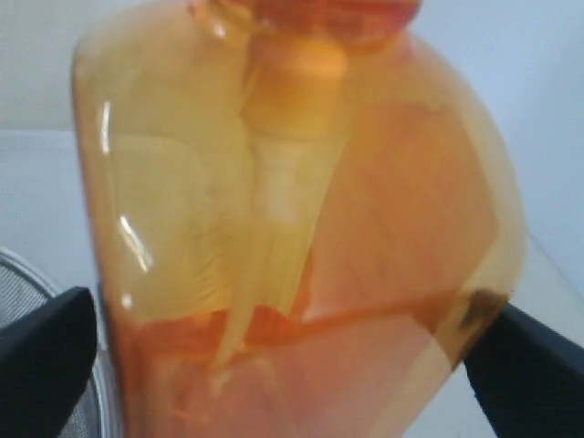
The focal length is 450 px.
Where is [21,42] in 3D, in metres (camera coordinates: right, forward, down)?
(-0.253, 0.426, -0.148)

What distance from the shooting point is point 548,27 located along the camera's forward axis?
0.36 m

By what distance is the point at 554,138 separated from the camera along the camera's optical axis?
36.9 centimetres

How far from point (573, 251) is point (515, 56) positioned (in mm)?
175

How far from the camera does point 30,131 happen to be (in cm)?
38.2

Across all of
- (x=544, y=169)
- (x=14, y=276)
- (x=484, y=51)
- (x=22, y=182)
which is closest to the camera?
(x=14, y=276)

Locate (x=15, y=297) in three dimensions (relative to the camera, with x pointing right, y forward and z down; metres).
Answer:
(-0.115, 0.189, 0.040)

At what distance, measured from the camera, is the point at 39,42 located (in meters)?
0.43

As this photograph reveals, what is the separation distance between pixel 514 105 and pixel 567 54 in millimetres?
63

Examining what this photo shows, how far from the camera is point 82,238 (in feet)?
1.00

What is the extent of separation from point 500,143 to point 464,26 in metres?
0.13

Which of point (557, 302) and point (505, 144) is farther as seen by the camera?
point (505, 144)

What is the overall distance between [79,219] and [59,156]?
77mm

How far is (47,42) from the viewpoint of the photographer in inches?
16.93

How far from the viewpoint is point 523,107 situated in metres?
0.40

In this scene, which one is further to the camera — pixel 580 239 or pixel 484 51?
pixel 484 51

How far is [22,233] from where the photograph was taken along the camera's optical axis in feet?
0.98
